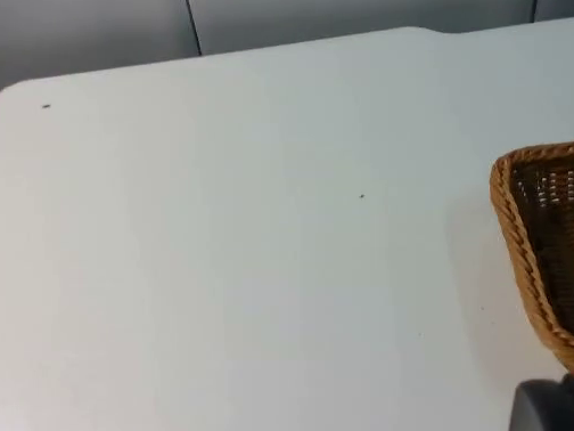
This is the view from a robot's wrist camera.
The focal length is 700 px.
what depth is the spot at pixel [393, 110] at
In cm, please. 71.3
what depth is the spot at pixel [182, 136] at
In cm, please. 73.4
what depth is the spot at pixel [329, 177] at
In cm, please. 65.4
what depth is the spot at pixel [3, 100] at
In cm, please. 83.6
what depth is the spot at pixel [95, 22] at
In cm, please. 86.9
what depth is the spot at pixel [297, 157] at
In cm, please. 68.1
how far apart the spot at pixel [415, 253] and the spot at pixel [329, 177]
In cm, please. 12.6
